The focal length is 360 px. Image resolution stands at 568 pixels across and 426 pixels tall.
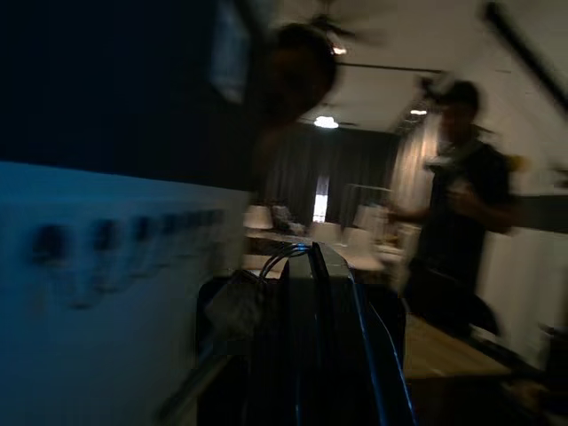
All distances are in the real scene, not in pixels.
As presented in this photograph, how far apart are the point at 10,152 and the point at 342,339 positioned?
161 millimetres

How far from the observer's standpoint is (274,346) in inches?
2.76

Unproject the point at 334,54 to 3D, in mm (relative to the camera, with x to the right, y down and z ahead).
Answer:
(104, -350, 775)

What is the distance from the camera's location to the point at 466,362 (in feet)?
2.77

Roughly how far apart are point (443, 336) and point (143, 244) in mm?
880

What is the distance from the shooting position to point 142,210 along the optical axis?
0.874 feet

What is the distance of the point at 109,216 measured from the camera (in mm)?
226

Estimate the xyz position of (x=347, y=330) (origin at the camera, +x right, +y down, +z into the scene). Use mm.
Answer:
(12, 24, 72)

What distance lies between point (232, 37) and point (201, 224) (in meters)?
0.22

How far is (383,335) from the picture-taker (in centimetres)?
7.2

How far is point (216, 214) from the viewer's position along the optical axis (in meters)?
0.45

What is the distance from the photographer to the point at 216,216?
0.45m

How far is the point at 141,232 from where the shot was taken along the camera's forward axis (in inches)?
10.63

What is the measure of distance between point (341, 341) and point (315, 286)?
16mm

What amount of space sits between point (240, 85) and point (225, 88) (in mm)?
56

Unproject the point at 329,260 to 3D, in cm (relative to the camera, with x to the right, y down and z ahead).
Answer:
(1.1, 1.2, 9.4)

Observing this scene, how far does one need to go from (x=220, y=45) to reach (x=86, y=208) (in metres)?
0.25

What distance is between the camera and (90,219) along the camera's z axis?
207mm
